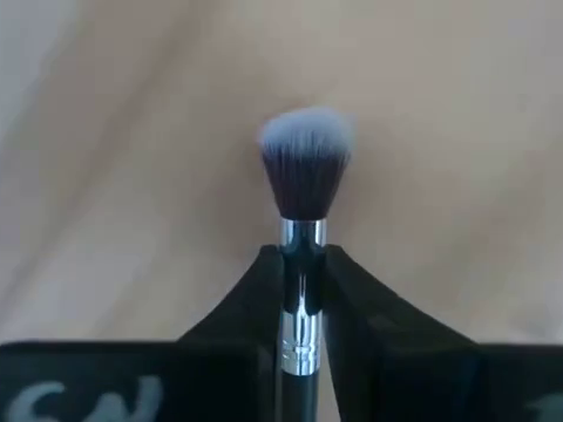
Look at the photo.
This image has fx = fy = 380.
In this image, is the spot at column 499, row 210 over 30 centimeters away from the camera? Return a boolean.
false
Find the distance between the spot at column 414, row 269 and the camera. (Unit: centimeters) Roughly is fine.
~13 centimeters
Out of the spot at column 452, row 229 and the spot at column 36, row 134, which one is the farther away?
the spot at column 452, row 229
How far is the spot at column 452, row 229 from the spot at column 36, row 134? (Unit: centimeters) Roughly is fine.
~13 centimeters
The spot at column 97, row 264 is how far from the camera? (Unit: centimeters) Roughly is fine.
~11 centimeters
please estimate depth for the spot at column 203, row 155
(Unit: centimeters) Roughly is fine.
~11 centimeters
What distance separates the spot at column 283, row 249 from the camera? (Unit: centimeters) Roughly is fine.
~10 centimeters
